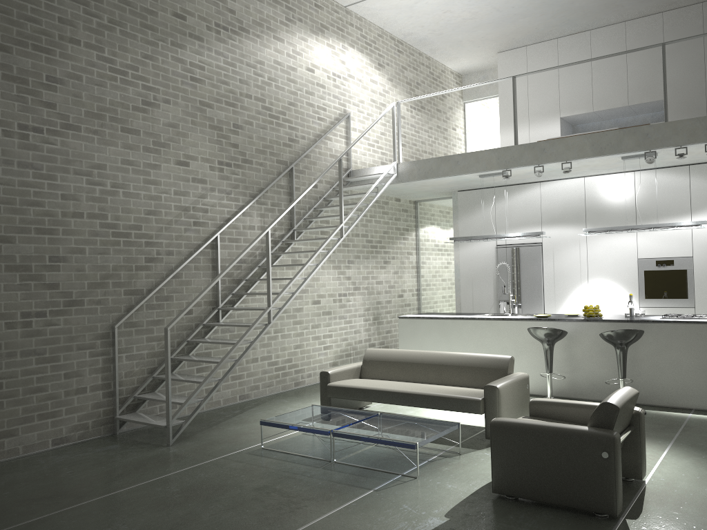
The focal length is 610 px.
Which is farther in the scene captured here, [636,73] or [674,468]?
[636,73]

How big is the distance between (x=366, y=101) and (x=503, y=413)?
21.2ft

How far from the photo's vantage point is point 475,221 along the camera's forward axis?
33.7 feet

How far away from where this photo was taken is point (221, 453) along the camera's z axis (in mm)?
5521

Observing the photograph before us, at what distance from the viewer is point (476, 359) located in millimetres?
6435

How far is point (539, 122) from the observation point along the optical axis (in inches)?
464

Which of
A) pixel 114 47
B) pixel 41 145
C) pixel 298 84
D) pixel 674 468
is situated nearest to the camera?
pixel 674 468

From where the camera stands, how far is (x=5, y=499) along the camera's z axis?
447 centimetres

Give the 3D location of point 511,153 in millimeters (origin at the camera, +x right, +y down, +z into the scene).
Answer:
(2161, -1521, 8350)

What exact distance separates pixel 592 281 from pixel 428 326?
8.69 feet

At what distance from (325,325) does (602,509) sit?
586 centimetres

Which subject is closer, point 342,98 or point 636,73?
point 342,98

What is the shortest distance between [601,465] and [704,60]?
8979 millimetres

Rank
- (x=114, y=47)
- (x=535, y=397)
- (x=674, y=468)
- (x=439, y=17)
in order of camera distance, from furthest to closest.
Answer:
(x=439, y=17) → (x=535, y=397) → (x=114, y=47) → (x=674, y=468)

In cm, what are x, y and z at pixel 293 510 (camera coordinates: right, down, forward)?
(-41, 165, 412)

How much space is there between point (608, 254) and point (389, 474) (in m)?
5.77

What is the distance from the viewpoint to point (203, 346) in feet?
24.1

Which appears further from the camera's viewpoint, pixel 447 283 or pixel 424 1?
pixel 447 283

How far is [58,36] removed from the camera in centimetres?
602

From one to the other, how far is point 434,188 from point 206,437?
18.7 feet

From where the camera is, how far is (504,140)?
40.0 ft

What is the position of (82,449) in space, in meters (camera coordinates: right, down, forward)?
(-2.56, 1.75, 5.79)

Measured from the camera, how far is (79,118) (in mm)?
6170
